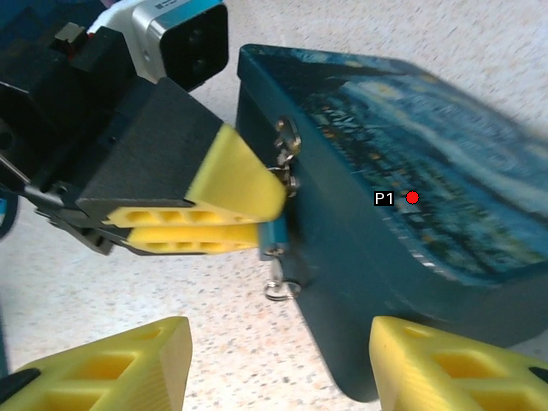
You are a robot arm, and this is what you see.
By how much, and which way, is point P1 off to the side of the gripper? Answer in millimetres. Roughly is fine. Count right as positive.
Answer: +40
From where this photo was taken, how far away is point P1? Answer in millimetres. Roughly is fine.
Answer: 102
